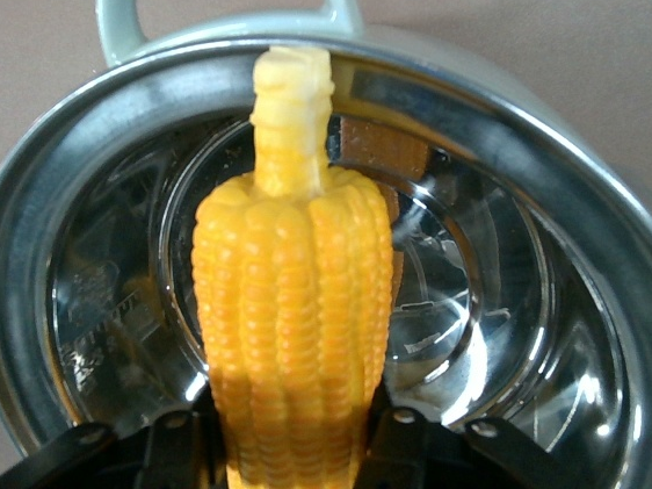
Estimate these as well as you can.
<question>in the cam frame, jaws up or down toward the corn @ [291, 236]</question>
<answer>up</answer>
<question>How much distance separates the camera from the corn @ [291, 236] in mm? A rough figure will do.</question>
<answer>102</answer>
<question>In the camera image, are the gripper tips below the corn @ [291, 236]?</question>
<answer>yes</answer>
